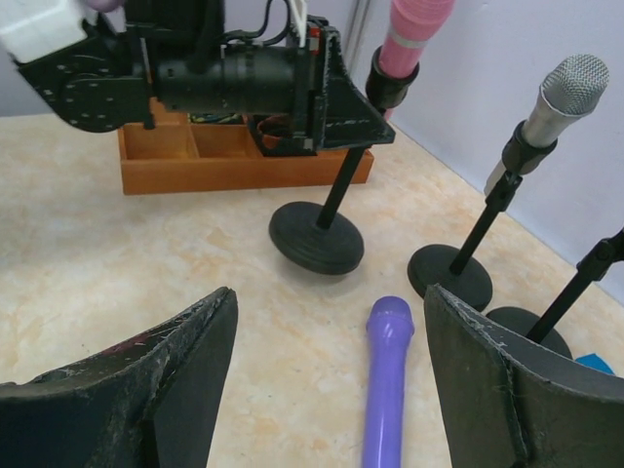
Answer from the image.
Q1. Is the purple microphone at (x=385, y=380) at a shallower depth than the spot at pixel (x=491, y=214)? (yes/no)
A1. yes

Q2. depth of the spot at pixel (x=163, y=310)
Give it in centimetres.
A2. around 42.6 centimetres

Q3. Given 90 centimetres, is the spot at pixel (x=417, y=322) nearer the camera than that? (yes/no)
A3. yes

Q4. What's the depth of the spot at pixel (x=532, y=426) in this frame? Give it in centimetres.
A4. around 6.7 centimetres

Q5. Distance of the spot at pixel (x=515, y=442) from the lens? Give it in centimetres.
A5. around 7.4 centimetres

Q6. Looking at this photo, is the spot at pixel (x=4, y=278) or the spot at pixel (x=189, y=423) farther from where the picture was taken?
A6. the spot at pixel (x=4, y=278)

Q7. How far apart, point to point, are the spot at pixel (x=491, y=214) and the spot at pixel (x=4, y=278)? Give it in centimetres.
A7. around 49.9 centimetres

